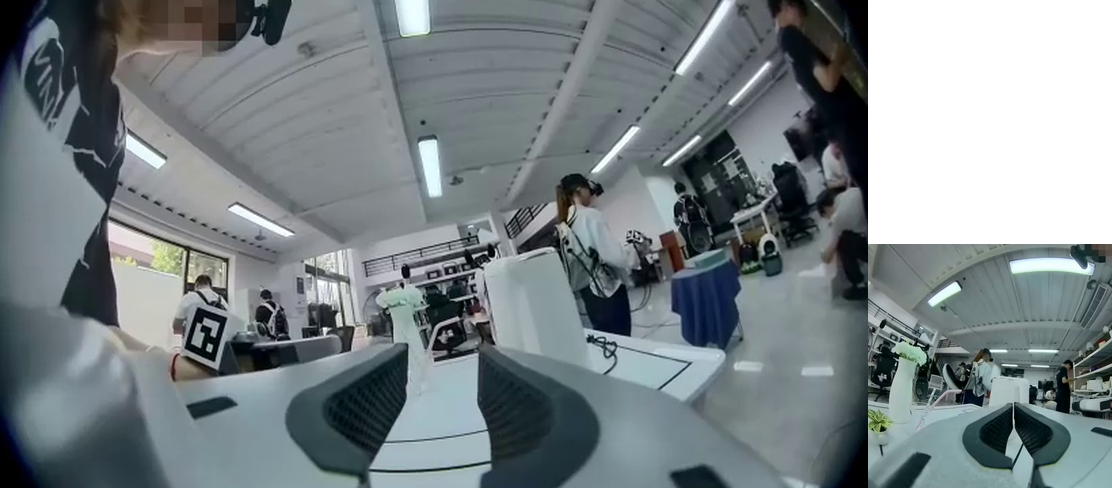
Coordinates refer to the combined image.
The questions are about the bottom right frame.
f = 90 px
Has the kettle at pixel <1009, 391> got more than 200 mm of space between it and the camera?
Yes.
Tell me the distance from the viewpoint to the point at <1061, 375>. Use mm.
1645 mm.
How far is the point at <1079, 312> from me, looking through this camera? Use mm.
1229 mm.
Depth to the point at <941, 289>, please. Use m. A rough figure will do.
1.55 m.
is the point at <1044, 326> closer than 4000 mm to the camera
Yes.
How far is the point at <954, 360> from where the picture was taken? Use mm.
6129 mm.
